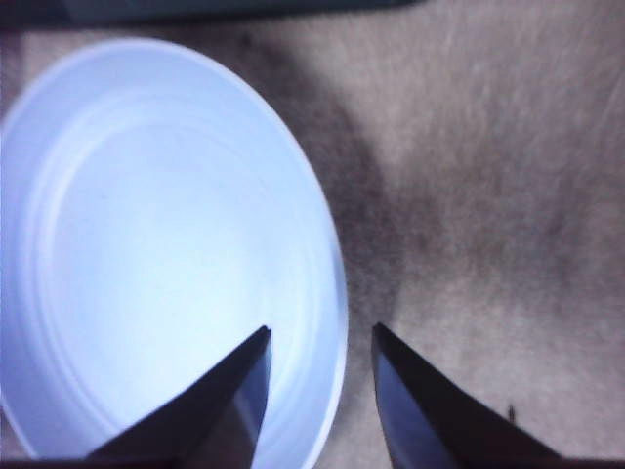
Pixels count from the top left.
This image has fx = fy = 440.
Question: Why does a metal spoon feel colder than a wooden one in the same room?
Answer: Metal conducts heat away from your hand faster than wood does, so it feels colder even at the same temperature.

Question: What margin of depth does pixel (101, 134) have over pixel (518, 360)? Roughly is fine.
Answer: Around 60mm.

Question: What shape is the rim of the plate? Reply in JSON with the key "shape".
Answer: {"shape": "round"}

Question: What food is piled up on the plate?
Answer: There is no food on the plate; it is empty.

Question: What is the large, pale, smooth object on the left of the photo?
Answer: It is a plate or shallow dish.

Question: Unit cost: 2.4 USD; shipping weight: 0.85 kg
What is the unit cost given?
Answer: The unit cost is 2.4 USD.

